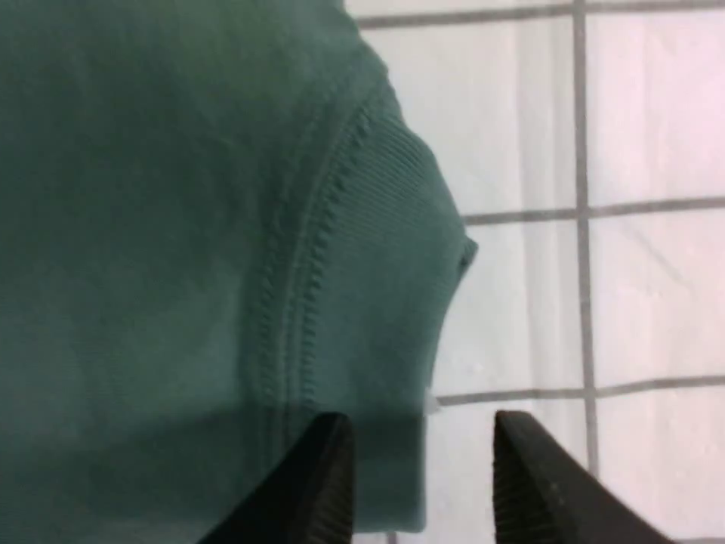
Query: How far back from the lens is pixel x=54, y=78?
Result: 119 millimeters
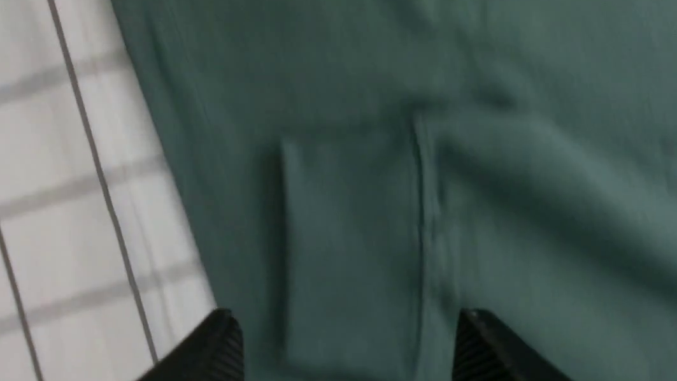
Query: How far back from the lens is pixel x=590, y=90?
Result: 246 millimeters
